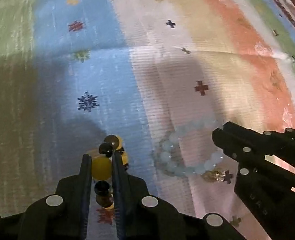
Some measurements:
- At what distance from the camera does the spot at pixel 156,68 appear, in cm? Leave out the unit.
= 25.7
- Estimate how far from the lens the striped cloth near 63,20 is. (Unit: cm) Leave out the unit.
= 24.7
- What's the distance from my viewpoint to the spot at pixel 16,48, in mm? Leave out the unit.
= 211
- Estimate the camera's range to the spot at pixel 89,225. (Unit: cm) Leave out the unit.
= 17.2
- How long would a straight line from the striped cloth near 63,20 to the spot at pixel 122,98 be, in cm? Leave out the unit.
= 13.9
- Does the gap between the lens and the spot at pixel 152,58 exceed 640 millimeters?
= No
